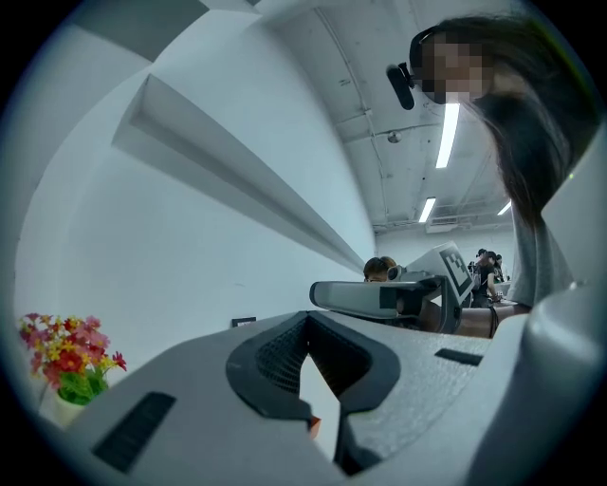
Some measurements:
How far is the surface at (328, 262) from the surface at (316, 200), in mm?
691 mm
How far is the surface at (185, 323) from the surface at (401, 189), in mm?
4014 mm
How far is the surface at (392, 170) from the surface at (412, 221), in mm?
2217 mm
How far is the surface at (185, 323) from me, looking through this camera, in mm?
339 mm
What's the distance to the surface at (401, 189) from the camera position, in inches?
115.0 in
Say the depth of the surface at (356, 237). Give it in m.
1.812 m
